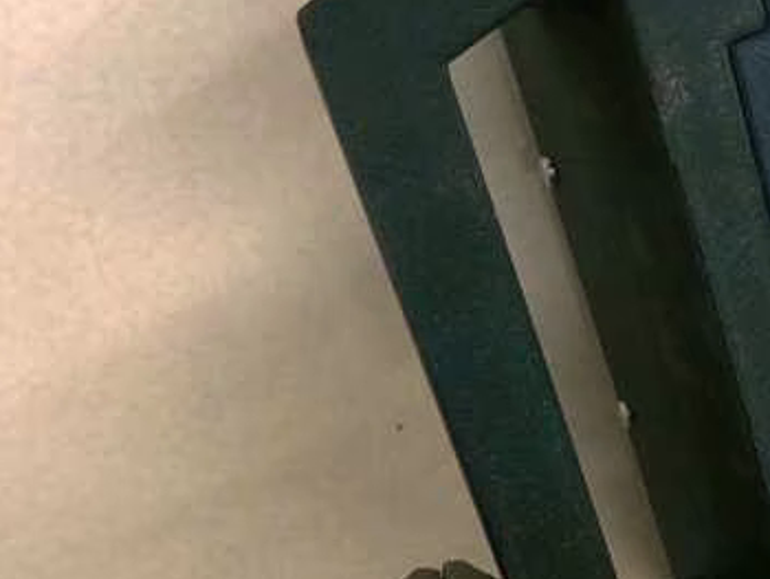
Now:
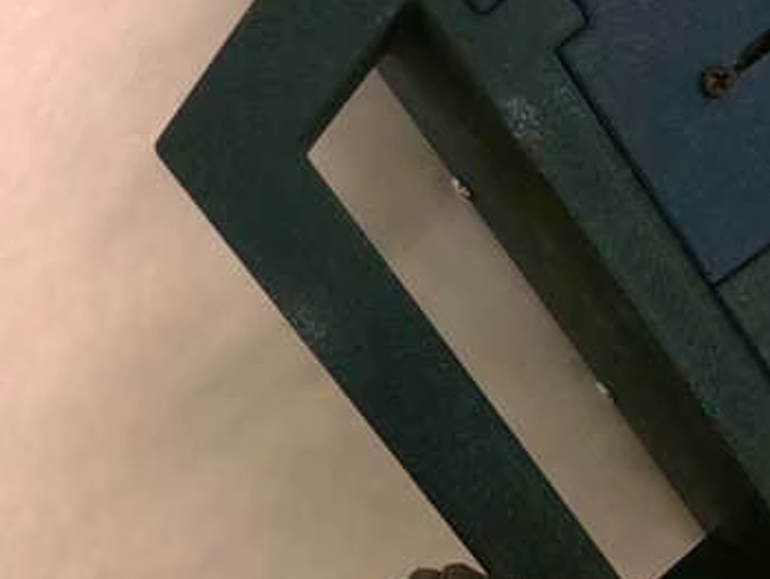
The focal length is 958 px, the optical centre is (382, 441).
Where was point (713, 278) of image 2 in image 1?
moved
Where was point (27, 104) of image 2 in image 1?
out of view
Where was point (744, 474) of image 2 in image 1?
moved
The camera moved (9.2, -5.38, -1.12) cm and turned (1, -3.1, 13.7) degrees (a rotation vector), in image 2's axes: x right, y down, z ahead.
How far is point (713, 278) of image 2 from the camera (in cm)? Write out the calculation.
In image 1: it moved, so can't triangulate
Depth ≈ 12.6 cm
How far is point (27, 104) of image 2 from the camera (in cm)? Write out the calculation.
In image 1: out of view, so can't triangulate
Depth ≈ 19.6 cm
